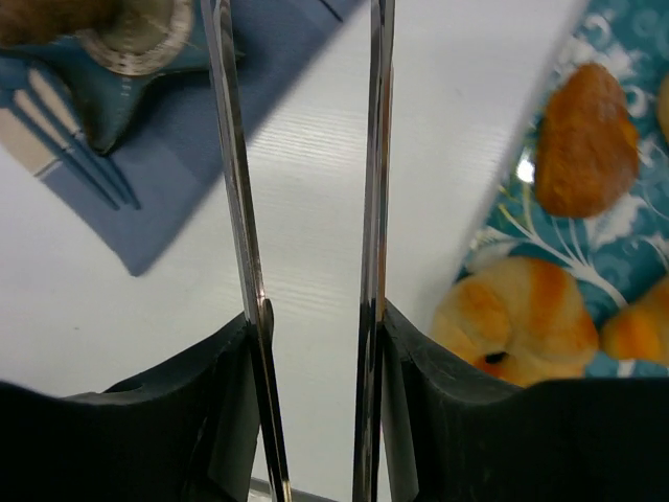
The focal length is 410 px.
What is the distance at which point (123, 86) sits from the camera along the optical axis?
31.7 cm

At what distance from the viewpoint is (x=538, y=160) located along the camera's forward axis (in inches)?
10.84

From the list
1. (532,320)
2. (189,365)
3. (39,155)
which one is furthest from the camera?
(39,155)

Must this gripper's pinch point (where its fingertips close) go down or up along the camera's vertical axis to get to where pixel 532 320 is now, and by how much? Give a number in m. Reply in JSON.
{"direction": "down", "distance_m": 0.021}

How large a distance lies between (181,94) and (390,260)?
0.204 m

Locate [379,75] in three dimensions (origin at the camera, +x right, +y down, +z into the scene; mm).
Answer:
(31, -127, 294)

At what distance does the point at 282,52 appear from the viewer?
0.292 metres

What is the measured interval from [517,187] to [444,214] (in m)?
0.053

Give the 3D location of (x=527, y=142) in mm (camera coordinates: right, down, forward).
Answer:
(130, -76, 280)

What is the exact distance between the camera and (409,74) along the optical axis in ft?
0.954

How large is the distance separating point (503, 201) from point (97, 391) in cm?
39.5

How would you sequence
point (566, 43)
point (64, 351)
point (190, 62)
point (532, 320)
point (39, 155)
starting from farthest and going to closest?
point (64, 351)
point (39, 155)
point (190, 62)
point (566, 43)
point (532, 320)

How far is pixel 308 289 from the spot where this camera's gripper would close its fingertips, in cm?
18.3

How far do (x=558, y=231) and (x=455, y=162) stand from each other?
0.282ft

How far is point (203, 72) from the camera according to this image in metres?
0.307

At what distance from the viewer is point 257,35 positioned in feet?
0.966

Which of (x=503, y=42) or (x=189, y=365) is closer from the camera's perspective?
(x=189, y=365)

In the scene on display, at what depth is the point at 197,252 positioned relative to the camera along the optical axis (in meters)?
0.344

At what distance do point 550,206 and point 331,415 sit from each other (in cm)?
23.4

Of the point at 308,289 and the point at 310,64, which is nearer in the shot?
the point at 310,64

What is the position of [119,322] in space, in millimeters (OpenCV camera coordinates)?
(-196, 62, 370)

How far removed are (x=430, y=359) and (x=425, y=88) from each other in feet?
0.815

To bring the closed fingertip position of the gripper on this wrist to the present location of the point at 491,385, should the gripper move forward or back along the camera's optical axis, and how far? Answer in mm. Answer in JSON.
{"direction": "back", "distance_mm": 78}

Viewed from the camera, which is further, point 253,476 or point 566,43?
point 566,43

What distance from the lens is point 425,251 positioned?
0.309m

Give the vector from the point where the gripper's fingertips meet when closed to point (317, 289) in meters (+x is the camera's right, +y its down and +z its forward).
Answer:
(-0.010, 0.009, 0.181)

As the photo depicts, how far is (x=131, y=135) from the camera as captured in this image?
0.328 metres
